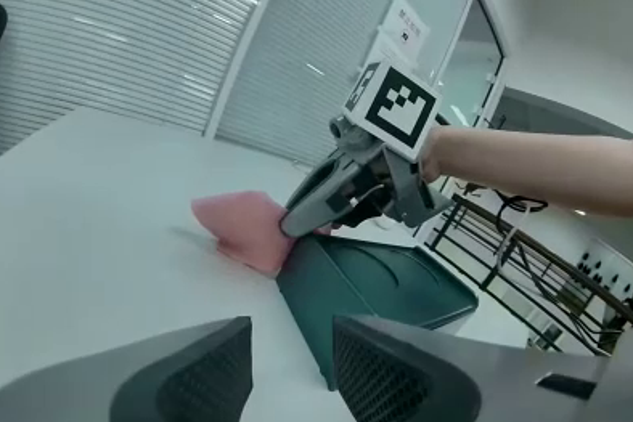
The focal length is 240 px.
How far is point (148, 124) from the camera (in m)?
0.71
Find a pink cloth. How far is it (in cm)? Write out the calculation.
Position in the image: (246, 225)
Endpoints: (196, 200), (291, 247)
Span in pixels = sqrt((291 - 196)^2 + (247 - 200)^2) = 106 px
Real span ≈ 12.1 cm
Distance = focal length * real span / span in pixels = 240 * 12.1 / 106 = 27.4 cm
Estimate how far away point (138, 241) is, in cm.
24.7
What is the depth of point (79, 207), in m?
0.25
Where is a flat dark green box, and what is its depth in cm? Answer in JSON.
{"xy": [392, 279], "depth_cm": 25.3}
